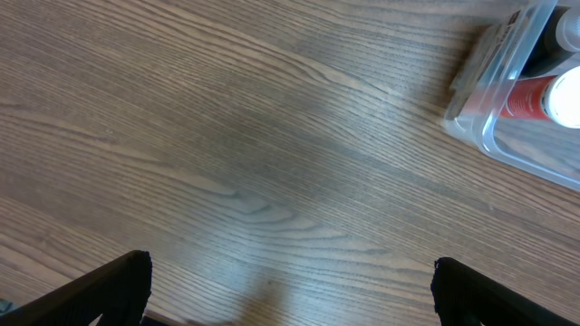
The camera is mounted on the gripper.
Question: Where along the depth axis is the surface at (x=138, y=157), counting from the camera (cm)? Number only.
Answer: 33.5

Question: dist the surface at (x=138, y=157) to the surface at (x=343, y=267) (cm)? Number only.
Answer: 26.7

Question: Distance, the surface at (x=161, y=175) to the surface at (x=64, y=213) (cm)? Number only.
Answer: 13.9

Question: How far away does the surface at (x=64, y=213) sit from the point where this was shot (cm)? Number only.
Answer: 35.6

